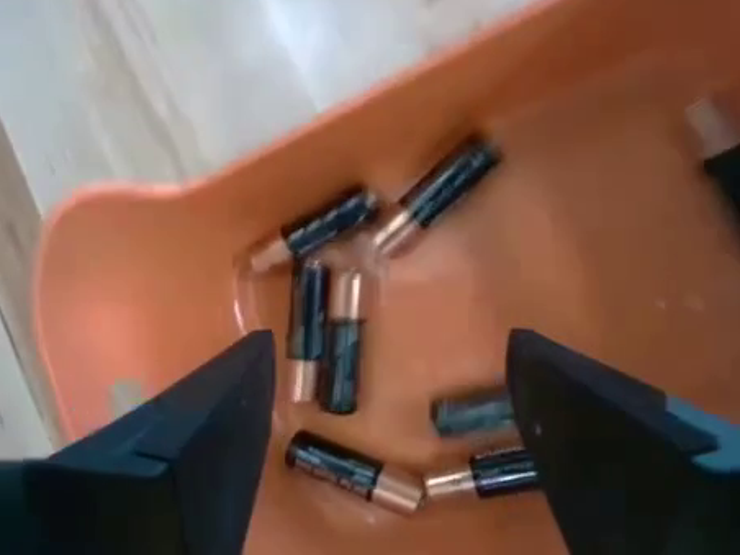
Query: Suppose the image were accidentally flipped top-to-bottom. On which side of centre would the orange plastic tray at (586, 251) then be, left or right?
a) left
b) right
Result: b
Query: Hit the orange plastic tray at (586, 251) from its right side, as seen in the image: would it move toward the picture's middle?
a) yes
b) no
Result: a
